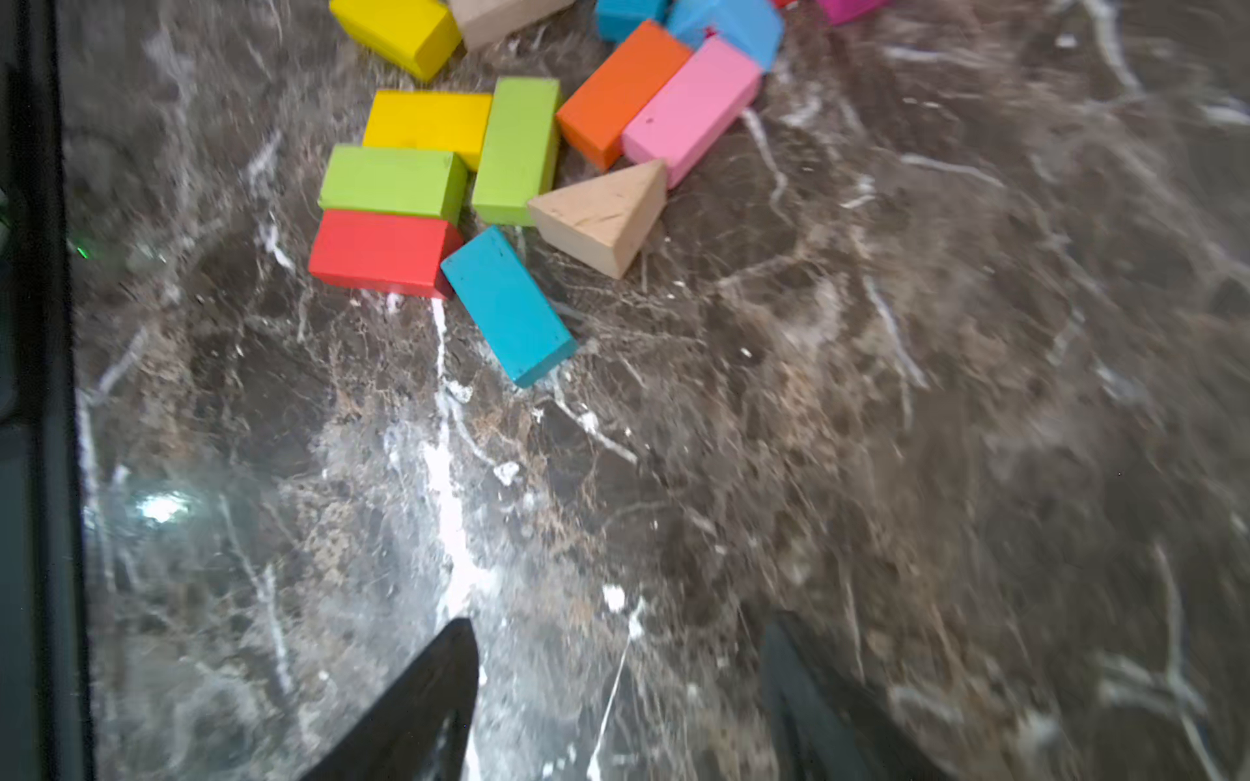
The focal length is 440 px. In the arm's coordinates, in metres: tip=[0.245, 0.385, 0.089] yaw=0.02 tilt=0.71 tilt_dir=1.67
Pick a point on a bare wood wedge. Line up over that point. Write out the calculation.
Bare wood wedge: at (601, 215)
Where the gripper would land: (638, 578)
Gap right in the image ~ -0.012 m
Gap up in the image ~ 0.125 m
Image right, in the arm's axes = (cos(yaw), sin(yaw)) = (cos(0.02), sin(0.02)) = (1.000, 0.020)
Image up, in the arm's axes = (-sin(yaw), cos(yaw)) = (-0.020, 1.000)
Move = gap right * image right + gap up * image up = -0.012 * (1.000, 0.020) + 0.125 * (-0.020, 1.000) = (-0.015, 0.125) m
New position = tip + move = (0.245, 0.385) + (-0.015, 0.125) = (0.230, 0.510) m
Length of the move = sqrt((-0.015)**2 + 0.125**2) = 0.126 m
Lined up already (within 0.02 m)? 0.126 >= 0.02, so no
